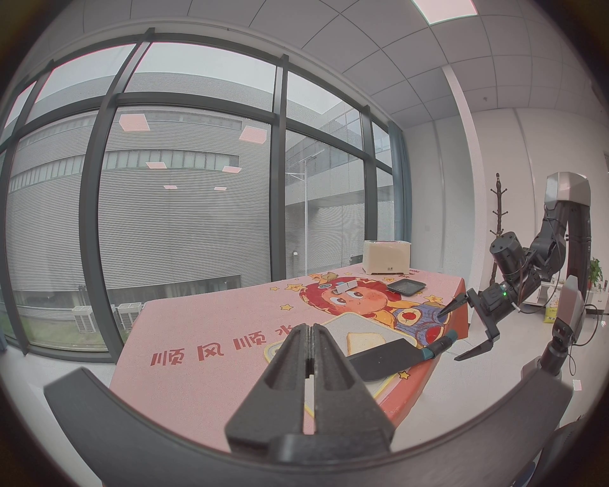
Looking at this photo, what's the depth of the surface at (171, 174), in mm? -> 908 mm.
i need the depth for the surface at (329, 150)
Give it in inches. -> 68.7 in.
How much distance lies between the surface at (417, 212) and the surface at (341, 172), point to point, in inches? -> 67.2 in.
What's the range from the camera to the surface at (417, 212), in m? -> 2.542 m.
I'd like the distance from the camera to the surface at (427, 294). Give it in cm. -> 48.7 cm.
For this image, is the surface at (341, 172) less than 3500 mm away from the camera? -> Yes.
